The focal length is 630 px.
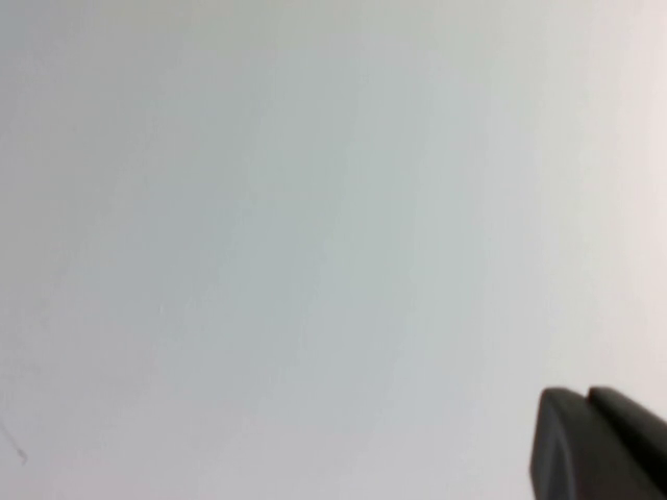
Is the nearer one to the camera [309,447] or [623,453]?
[623,453]

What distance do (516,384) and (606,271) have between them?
0.123 metres

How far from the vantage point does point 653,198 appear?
53.5 cm

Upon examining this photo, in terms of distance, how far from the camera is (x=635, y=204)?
53.6 cm

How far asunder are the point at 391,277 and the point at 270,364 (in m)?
0.129

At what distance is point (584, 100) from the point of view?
1.733 feet

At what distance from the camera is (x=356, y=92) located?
0.529 metres

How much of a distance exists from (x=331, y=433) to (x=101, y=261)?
24.8 centimetres

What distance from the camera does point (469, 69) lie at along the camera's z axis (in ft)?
1.726

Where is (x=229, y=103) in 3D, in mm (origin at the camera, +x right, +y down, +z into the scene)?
(-85, -134, 531)

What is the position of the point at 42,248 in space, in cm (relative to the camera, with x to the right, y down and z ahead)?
(-24.7, -1.3, 54.4)

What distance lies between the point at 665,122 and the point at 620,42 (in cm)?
7.6

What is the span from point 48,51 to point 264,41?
0.179 meters

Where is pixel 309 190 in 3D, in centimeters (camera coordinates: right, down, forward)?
(-1.9, -6.3, 53.8)

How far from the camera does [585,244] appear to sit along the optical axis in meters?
0.540

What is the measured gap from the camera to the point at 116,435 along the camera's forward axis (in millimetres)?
556

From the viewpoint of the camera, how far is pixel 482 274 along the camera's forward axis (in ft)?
1.782

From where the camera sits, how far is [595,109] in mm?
529

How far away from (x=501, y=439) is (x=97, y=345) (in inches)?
14.18

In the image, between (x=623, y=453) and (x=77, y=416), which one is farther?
(x=77, y=416)
